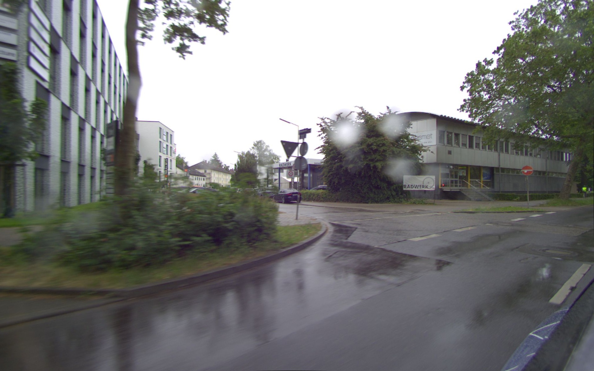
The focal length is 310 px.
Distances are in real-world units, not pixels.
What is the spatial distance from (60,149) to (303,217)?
16.5m

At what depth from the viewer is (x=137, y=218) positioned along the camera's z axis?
18.5ft

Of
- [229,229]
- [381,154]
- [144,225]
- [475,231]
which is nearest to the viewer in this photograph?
[144,225]

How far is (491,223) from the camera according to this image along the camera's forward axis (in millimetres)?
11651

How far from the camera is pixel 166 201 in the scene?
6.54 m

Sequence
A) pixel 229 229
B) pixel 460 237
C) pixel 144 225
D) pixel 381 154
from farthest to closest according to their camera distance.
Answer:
pixel 381 154 > pixel 460 237 > pixel 229 229 > pixel 144 225

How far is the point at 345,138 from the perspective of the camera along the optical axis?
85.1ft

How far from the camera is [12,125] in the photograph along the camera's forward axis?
11.1 meters

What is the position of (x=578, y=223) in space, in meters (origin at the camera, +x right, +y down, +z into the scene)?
(11.63, 1.61, 12.51)

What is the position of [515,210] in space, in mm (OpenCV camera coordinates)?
(13126, 1622, 18081)

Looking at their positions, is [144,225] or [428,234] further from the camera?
[428,234]

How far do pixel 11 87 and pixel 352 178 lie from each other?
2229cm

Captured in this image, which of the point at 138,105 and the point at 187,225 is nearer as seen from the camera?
the point at 187,225

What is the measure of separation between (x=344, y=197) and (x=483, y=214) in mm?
13174

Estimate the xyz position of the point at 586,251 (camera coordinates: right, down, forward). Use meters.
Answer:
(6.52, 1.49, 6.82)

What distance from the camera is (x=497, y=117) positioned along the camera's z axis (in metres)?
25.5

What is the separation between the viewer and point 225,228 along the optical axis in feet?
20.6

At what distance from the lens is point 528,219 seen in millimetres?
13651

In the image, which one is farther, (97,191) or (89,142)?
(89,142)

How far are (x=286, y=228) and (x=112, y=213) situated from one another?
4.75 metres

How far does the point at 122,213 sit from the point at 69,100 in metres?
22.4

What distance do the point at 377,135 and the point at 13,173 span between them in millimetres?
24078

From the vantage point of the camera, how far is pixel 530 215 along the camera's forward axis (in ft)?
51.7
